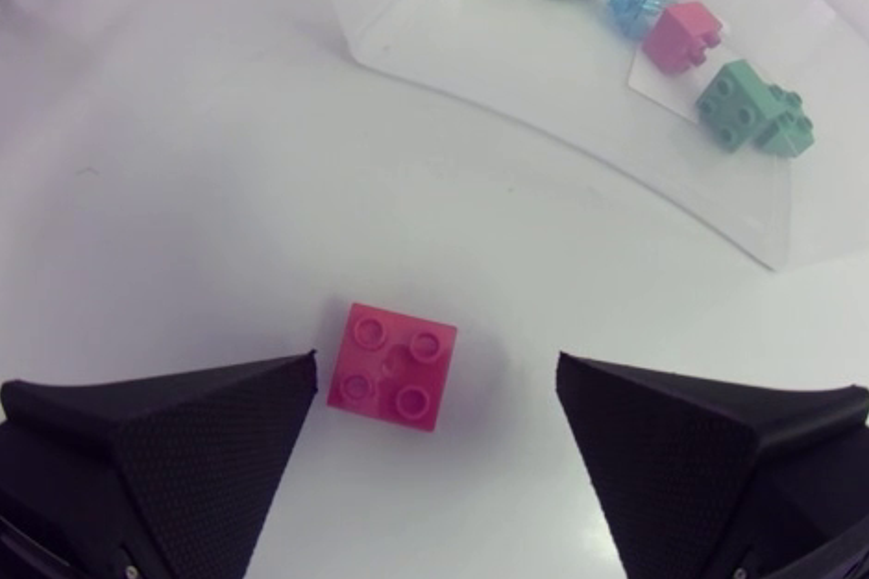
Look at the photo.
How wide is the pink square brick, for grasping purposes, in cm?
3.2 cm.
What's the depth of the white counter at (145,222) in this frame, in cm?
14.4 cm.
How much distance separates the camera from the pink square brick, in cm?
11.5 cm.
